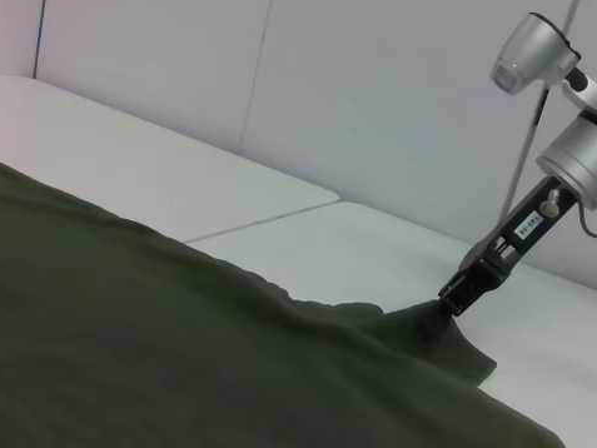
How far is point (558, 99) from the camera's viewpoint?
82.3cm

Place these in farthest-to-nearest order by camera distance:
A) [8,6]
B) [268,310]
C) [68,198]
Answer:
1. [8,6]
2. [68,198]
3. [268,310]

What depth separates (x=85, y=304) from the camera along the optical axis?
0.52 metres

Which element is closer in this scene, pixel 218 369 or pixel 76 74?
pixel 218 369

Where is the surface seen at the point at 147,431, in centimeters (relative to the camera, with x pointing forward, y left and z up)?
(40.0, 7.8, -10.8)

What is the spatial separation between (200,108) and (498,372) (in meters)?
0.62

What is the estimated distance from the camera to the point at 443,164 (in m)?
0.90

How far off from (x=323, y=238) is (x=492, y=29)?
0.30 m

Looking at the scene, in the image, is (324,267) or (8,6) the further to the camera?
(8,6)

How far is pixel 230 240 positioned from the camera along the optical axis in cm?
71.8

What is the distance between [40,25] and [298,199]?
0.53m

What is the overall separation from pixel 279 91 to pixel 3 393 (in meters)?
0.66

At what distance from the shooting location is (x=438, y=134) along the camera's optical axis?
897 mm

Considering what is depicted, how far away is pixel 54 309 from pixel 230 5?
24.03 inches

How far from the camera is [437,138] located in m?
0.90

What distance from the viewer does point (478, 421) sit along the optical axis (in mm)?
474

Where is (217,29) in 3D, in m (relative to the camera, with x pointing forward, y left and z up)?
(1.022, 0.107, 0.258)

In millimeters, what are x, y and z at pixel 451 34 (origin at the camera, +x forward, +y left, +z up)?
(869, -174, 217)

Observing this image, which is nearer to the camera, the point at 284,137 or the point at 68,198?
the point at 68,198

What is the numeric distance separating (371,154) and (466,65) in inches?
6.23

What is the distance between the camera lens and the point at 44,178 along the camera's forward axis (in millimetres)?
752

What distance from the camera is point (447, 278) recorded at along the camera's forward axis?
2.470ft

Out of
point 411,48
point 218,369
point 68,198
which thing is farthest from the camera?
point 411,48
